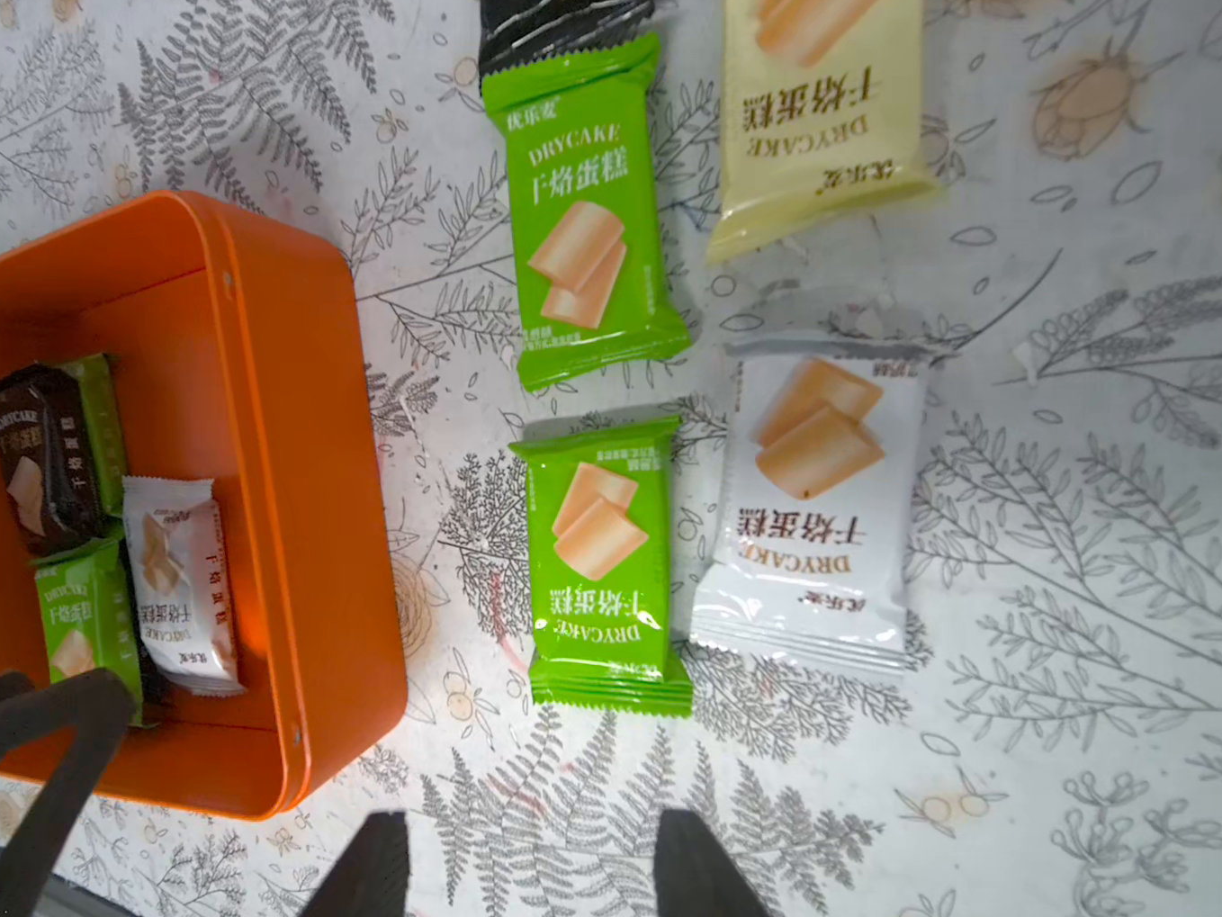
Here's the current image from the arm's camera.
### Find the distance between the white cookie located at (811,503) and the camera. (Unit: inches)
Somewhere near 6.1 in.

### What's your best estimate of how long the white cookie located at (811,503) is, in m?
Probably 0.082 m.

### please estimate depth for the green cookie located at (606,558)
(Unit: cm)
Maybe 17.8 cm.

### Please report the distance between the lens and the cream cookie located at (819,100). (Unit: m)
0.145 m.

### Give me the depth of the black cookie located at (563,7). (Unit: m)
Approximately 0.166 m.

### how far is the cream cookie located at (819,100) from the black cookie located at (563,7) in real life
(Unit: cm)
Estimated: 7.3 cm.

